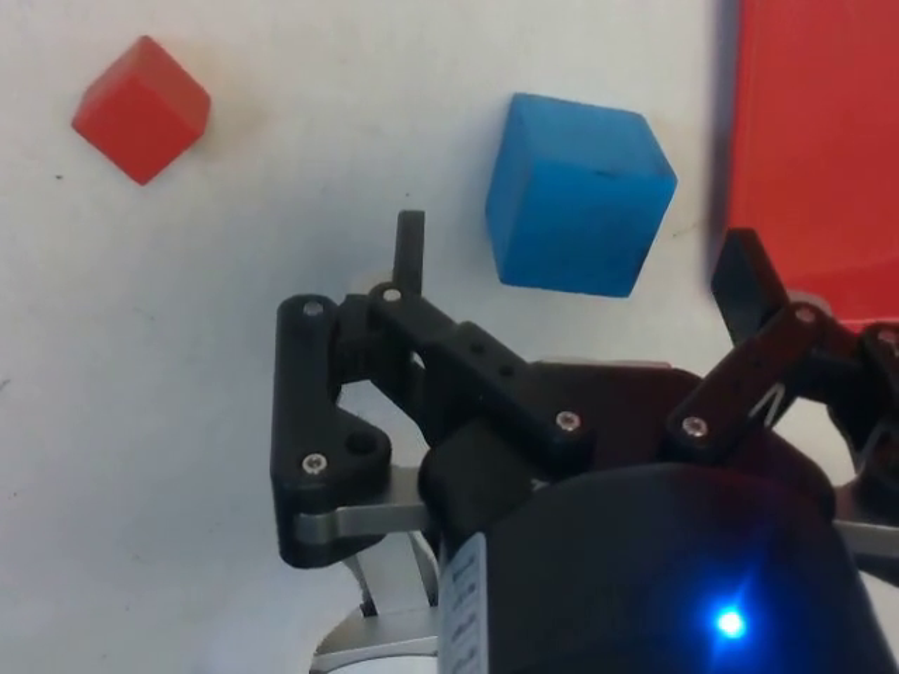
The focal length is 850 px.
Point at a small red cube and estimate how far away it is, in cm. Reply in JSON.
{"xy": [141, 110], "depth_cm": 26.6}
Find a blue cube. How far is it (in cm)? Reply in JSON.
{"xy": [579, 193], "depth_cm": 27.1}
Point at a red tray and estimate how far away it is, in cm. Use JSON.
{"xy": [815, 139], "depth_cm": 32.2}
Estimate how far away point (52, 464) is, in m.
0.403
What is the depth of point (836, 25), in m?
0.294
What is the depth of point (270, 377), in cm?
37.9
